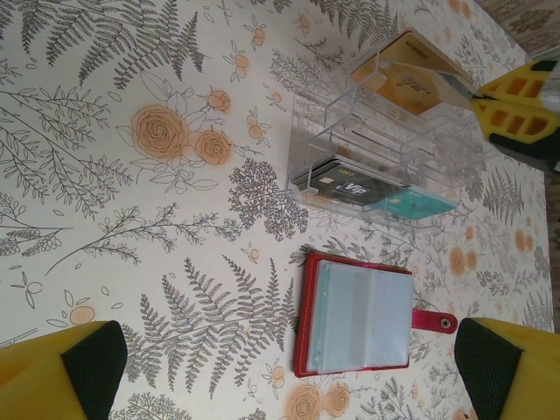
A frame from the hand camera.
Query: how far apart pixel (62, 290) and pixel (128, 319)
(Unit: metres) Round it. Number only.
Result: 0.04
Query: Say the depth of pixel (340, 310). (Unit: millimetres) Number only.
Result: 310
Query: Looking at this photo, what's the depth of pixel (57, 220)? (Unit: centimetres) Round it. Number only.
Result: 20
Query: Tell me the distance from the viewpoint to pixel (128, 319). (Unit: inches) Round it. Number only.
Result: 9
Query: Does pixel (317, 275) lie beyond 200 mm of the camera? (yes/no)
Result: yes
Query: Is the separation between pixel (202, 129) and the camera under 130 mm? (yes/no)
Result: no
